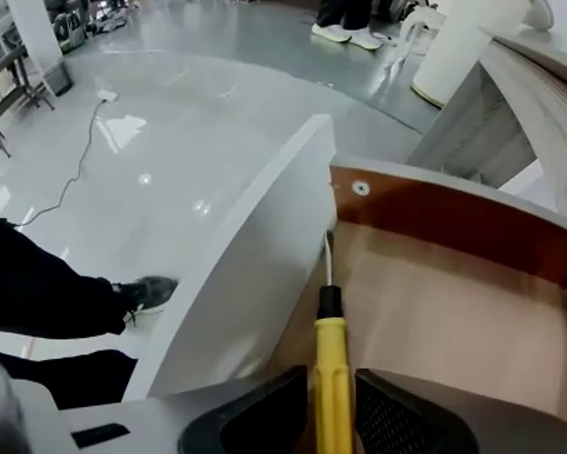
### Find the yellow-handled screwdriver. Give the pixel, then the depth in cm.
<333, 402>, 7.8 centimeters

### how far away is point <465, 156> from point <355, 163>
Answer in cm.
~70.2 centimeters

